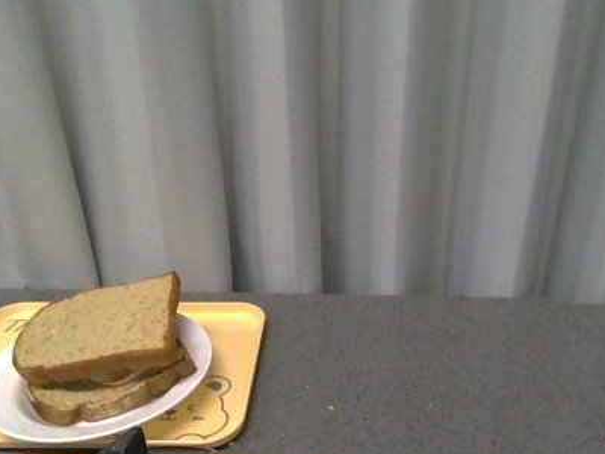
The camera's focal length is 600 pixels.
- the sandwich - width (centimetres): 13.6
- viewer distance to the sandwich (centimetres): 49.0
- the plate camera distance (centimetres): 50.7
